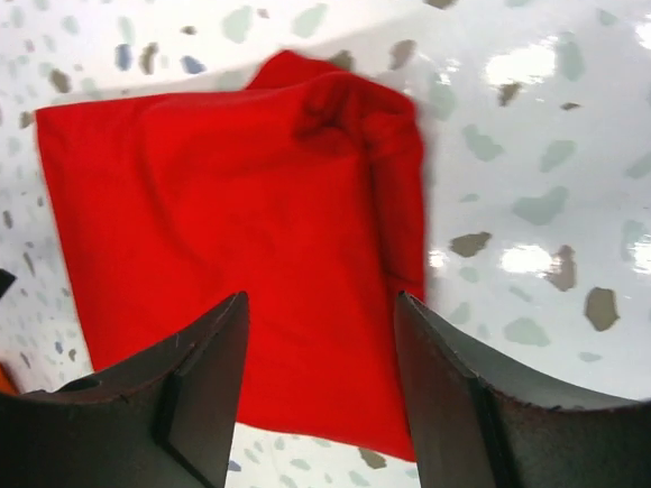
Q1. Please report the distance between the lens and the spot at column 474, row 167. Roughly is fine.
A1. I'd say 0.19 m.

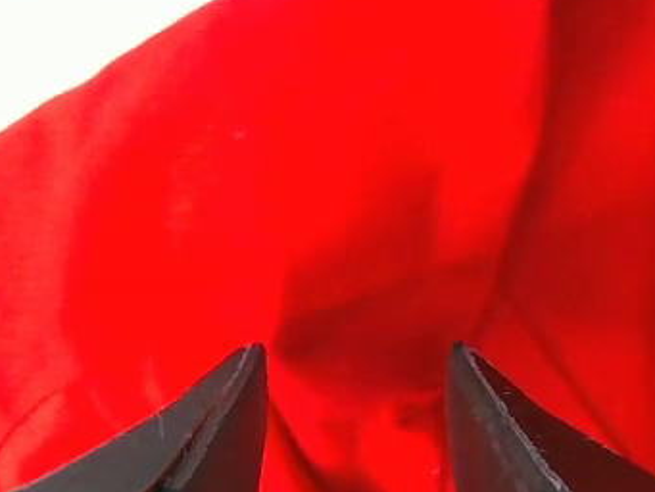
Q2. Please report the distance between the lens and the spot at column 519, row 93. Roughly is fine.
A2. I'd say 0.13 m.

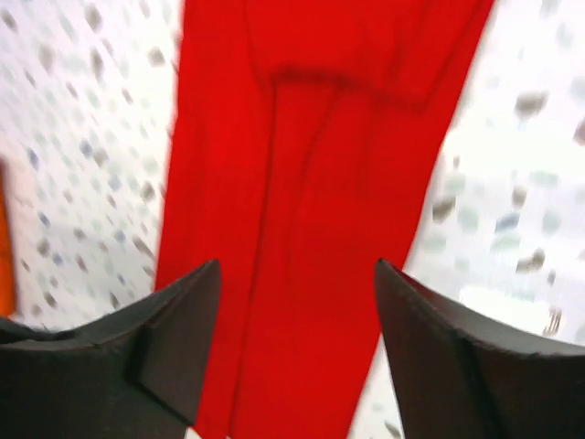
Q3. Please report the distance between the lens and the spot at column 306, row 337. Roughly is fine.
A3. I'd say 0.33 m.

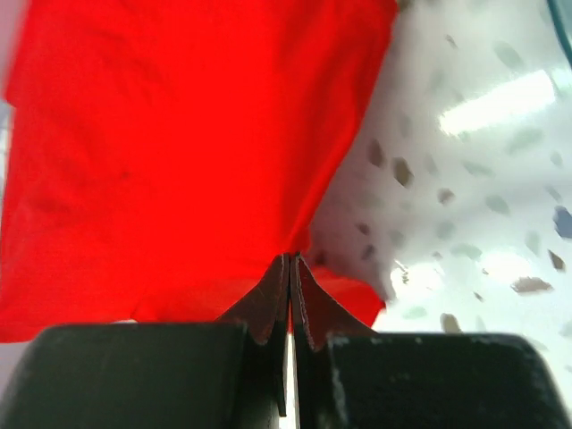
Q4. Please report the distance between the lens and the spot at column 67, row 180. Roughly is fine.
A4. I'd say 0.37 m.

